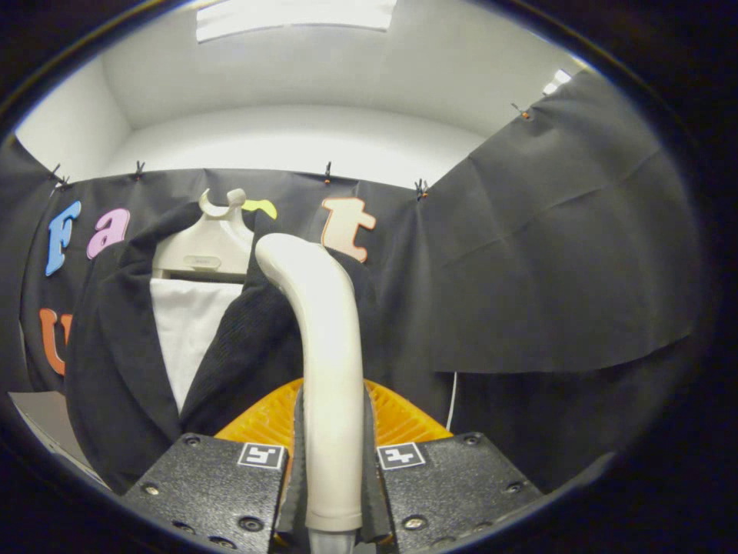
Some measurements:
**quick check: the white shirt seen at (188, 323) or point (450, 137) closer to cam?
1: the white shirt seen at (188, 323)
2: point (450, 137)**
1

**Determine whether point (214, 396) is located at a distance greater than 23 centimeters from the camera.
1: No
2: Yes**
1

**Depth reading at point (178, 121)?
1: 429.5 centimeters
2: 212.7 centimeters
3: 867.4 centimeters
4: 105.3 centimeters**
4

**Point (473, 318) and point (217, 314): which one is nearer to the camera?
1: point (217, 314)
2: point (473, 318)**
1

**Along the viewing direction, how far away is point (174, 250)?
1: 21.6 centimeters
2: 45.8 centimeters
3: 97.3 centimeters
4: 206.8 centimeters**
1

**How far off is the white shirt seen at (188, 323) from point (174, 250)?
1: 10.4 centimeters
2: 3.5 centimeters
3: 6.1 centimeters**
1

